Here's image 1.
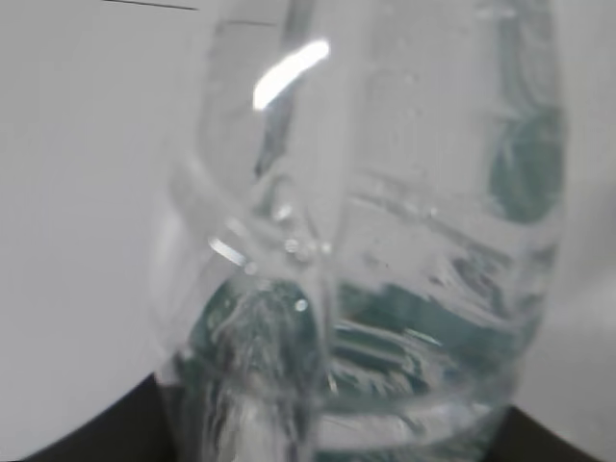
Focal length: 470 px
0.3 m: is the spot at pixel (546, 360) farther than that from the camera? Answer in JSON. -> {"result": false}
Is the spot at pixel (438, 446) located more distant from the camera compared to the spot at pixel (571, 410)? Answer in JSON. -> {"result": false}
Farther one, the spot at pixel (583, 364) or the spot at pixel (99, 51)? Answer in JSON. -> {"result": "spot at pixel (99, 51)"}
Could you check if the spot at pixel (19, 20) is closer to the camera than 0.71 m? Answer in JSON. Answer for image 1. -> {"result": true}
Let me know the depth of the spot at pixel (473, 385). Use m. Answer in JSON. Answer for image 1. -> {"result_m": 0.090}
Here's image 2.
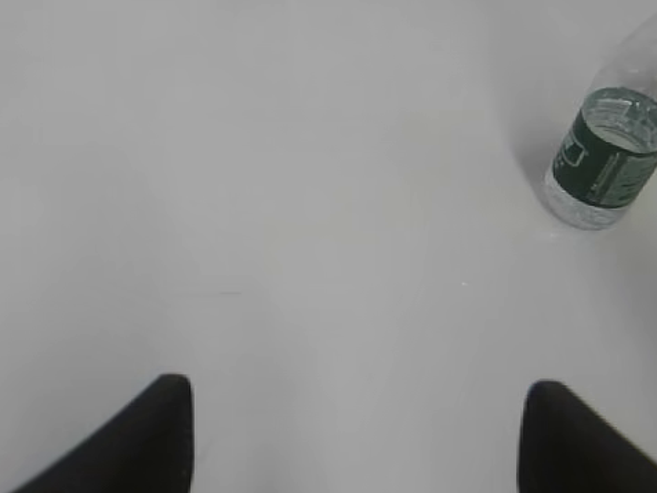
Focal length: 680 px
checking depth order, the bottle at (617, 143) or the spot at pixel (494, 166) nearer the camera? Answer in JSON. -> {"result": "bottle at (617, 143)"}
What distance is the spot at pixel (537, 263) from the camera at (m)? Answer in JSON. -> {"result_m": 0.443}
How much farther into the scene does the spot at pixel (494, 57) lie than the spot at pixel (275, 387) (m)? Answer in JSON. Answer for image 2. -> {"result_m": 0.205}
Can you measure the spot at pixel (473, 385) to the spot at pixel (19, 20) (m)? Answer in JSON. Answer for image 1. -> {"result_m": 0.345}
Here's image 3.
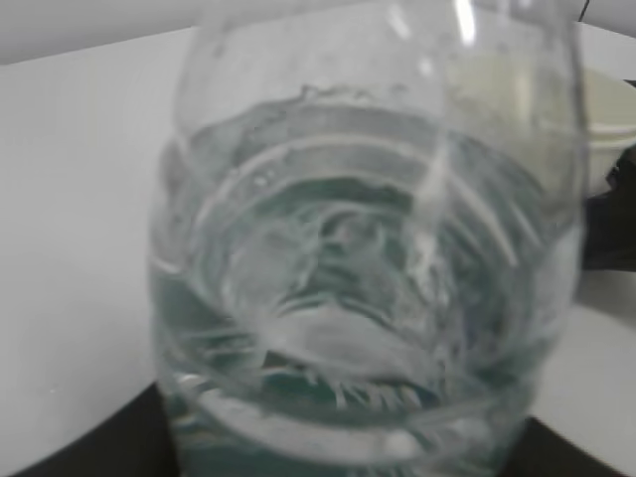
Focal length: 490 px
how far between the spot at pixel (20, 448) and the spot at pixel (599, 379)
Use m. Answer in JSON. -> {"result_m": 0.216}
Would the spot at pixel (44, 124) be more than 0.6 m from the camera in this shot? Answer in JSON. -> {"result": false}
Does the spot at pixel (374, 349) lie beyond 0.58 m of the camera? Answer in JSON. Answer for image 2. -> {"result": false}
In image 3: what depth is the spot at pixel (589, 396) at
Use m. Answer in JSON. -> {"result_m": 0.201}
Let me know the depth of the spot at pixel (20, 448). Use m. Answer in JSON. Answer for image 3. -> {"result_m": 0.144}
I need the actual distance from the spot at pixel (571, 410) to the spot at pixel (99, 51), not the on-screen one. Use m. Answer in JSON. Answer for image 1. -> {"result_m": 0.310}
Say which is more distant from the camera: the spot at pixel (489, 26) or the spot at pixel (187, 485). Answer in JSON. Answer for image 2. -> {"result": "spot at pixel (489, 26)"}
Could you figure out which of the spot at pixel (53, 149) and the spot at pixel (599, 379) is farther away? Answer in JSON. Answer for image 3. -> {"result": "spot at pixel (53, 149)"}
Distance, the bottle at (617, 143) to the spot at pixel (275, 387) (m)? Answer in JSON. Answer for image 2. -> {"result_m": 0.235}
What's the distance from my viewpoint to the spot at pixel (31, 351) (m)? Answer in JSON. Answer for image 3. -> {"result_m": 0.171}
